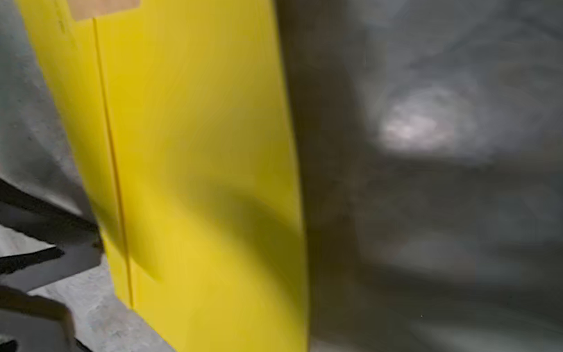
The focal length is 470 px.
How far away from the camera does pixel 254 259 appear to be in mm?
116

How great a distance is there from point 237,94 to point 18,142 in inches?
4.89

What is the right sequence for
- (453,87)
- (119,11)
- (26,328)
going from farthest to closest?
(26,328) > (119,11) > (453,87)

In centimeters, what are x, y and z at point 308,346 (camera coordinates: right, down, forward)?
(0.5, 3.7, 12.0)

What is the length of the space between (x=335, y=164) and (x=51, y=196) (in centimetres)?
13.3

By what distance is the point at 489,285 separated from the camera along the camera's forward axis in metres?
0.089

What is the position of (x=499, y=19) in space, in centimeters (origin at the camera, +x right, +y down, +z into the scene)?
(2.7, -2.0, 6.9)

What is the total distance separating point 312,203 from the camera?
3.94 inches

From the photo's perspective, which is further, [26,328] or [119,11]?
[26,328]

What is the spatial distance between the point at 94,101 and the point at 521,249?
0.334 feet

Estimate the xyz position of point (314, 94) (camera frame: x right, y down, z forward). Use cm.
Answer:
(0.5, -1.4, 8.7)

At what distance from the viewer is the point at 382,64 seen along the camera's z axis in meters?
0.079

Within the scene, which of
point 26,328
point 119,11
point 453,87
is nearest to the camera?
point 453,87

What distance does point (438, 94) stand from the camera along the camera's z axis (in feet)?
0.255

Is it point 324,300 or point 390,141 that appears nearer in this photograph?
point 390,141

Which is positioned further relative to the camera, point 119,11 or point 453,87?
point 119,11

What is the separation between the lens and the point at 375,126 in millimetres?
85

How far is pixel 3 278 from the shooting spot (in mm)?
166

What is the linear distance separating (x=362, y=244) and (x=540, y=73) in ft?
0.137

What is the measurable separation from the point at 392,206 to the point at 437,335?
25mm

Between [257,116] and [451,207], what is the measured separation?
0.036 metres

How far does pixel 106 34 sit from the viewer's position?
4.26 inches

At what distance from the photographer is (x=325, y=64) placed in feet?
0.273
